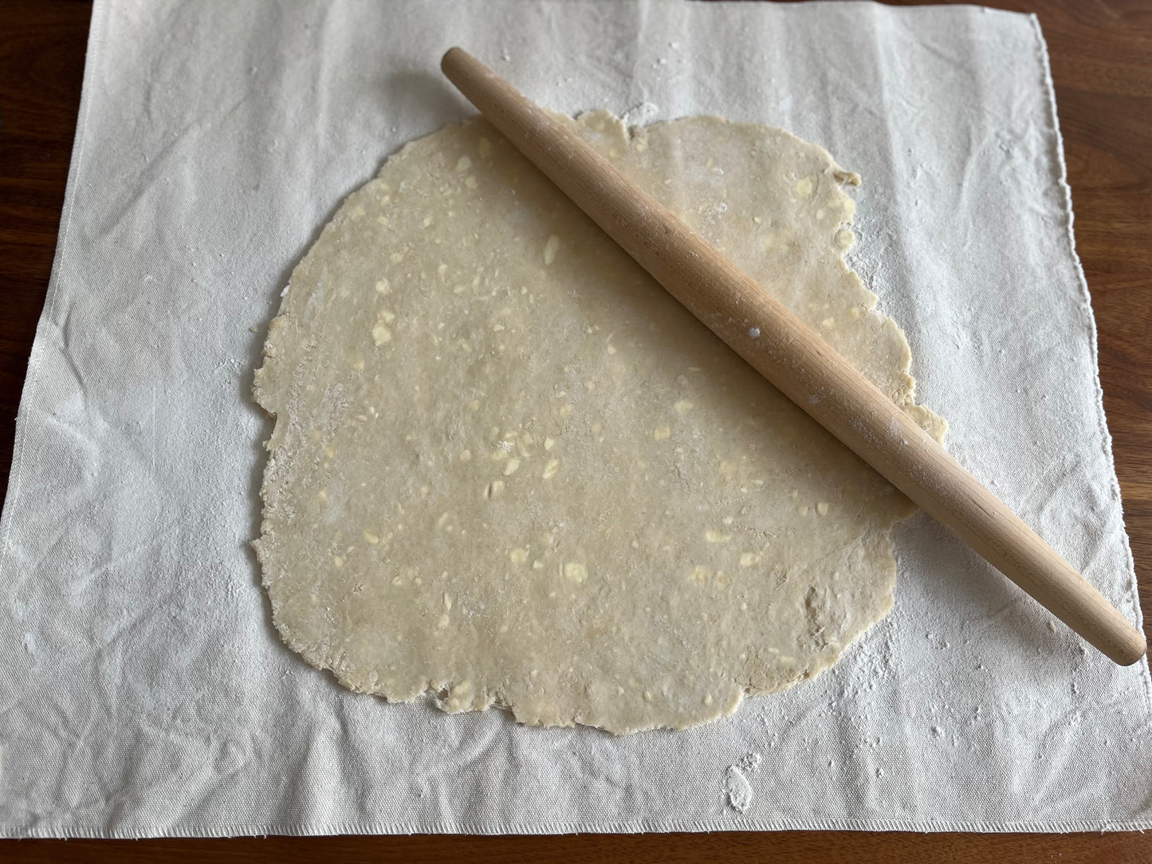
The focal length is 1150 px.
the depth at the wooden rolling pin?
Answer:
Looks like 56.8 cm.
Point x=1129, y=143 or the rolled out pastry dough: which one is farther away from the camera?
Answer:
That would be point x=1129, y=143.
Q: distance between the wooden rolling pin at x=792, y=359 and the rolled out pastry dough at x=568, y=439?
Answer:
Somewhere around 12.0 cm.
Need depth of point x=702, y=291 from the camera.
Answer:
Around 58.4 cm.
